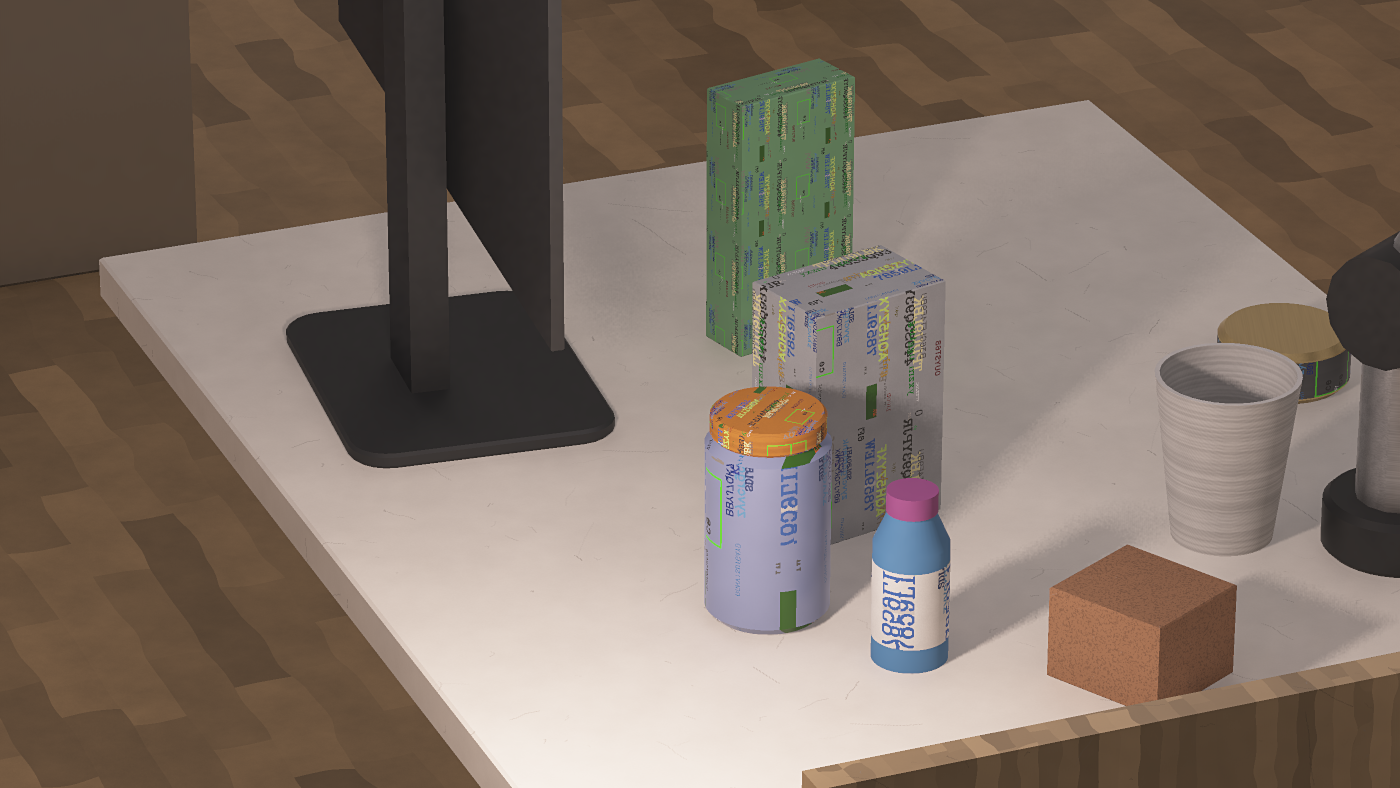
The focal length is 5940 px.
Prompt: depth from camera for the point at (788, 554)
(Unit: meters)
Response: 3.43 metres

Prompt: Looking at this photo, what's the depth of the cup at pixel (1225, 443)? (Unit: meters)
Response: 3.51 metres

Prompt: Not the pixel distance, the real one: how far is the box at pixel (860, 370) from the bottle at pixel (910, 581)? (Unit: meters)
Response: 0.18 metres

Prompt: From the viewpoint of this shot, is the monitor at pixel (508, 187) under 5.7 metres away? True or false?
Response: True

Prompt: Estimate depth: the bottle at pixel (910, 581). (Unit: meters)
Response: 3.39 metres

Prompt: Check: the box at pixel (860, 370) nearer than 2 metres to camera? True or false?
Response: False

